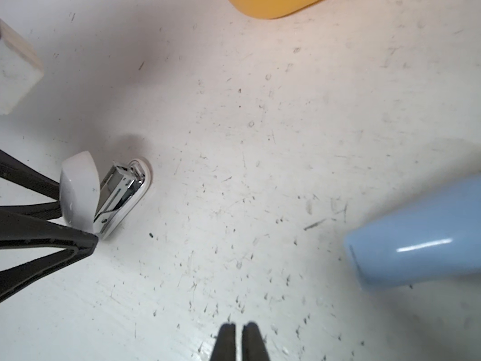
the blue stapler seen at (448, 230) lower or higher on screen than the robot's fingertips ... higher
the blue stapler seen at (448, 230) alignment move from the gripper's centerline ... 6.4 centimeters to the right, 3.0 centimeters up
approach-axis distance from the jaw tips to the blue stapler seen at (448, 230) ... 1.1 centimeters
